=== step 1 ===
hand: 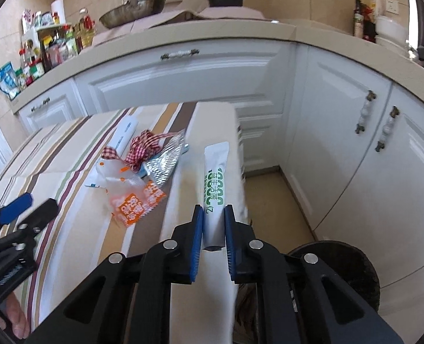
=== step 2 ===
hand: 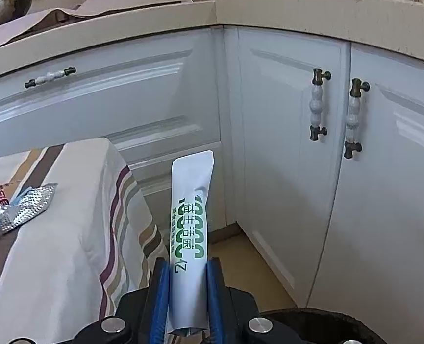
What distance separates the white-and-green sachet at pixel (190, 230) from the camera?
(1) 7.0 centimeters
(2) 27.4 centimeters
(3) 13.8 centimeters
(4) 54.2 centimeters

(3)

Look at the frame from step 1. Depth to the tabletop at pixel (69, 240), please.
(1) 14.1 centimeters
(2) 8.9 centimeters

(1)

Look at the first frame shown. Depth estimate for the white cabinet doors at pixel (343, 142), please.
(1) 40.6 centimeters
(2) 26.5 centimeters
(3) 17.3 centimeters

(1)

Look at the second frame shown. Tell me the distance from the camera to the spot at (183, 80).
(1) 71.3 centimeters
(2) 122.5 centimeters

(1)

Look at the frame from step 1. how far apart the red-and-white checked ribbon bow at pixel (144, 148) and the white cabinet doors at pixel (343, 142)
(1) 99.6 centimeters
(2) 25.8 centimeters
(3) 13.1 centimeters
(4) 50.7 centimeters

(4)

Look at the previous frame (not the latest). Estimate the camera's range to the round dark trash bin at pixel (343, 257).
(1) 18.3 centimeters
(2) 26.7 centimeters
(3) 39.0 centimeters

(2)

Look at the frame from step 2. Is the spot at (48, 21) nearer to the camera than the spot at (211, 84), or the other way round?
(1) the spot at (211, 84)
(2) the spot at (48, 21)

(2)

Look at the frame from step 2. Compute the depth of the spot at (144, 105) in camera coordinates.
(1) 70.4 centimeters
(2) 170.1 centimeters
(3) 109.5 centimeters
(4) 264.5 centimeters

(1)

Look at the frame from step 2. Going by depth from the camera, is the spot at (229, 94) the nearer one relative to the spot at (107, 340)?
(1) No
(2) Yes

(1)

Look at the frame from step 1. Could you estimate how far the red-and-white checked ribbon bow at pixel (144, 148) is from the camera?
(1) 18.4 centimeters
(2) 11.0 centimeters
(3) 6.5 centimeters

(1)

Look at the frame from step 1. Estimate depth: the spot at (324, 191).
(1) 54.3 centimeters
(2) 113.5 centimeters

(1)

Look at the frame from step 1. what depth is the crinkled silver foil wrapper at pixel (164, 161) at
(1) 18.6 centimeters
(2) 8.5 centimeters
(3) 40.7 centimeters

(1)

